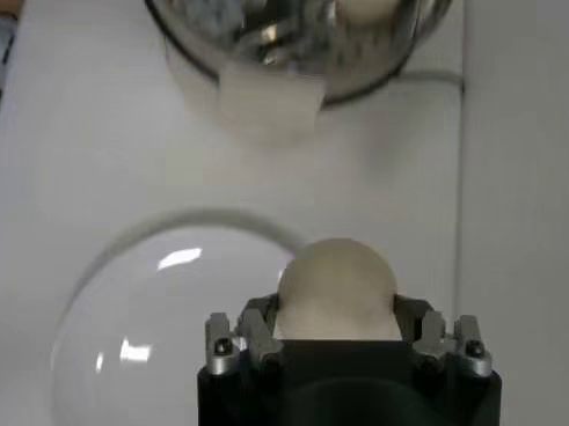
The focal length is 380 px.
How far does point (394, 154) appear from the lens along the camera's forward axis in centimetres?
51.4

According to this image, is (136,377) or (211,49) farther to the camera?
(136,377)

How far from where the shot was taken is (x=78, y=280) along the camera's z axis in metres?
0.445

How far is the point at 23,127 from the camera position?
1.504 feet

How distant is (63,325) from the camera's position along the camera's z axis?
42.2cm

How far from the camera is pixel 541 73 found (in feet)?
1.344

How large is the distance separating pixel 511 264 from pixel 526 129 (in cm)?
16.1

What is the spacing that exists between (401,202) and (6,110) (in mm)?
489

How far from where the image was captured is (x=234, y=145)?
0.488m

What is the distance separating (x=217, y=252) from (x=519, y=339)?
354 mm

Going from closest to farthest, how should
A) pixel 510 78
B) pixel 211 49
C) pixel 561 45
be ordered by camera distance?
pixel 211 49 < pixel 561 45 < pixel 510 78

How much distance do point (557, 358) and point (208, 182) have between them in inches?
16.56

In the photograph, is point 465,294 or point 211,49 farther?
point 465,294

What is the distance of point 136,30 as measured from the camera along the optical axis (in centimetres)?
48.9

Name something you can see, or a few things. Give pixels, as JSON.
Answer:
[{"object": "bun", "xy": [335, 289]}]

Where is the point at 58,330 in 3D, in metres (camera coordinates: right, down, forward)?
(-0.244, 0.128, 0.432)

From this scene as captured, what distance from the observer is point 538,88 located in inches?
16.23

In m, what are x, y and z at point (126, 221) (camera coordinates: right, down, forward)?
(-0.183, 0.010, 0.460)
